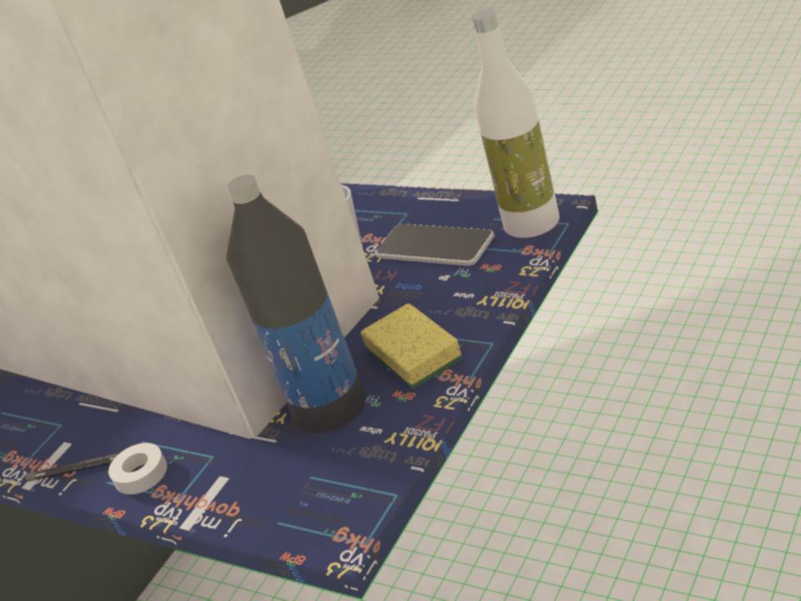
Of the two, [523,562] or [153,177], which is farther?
[523,562]

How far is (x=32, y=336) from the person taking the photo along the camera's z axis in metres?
1.49

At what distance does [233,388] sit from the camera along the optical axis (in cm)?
129.8

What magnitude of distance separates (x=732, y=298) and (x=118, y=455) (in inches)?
63.35

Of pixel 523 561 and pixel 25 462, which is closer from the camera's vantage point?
pixel 25 462

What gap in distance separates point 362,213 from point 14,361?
527 millimetres

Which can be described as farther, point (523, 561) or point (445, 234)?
point (523, 561)

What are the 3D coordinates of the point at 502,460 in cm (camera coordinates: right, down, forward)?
(20.6, 32.2, 232.7)

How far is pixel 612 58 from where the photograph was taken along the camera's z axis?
11.898 ft

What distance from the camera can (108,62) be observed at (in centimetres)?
109.1

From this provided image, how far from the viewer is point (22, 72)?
112.9 cm

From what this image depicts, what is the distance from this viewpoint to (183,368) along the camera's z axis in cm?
132.3

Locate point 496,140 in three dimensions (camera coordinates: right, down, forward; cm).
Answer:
(12.1, -20.0, 144.9)

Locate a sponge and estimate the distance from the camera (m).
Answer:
[411, 345], 1.354 m

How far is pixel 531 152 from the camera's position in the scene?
1.46m

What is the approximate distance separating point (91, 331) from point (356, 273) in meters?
0.33

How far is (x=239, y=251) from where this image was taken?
1190mm

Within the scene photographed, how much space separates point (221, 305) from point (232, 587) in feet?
3.70
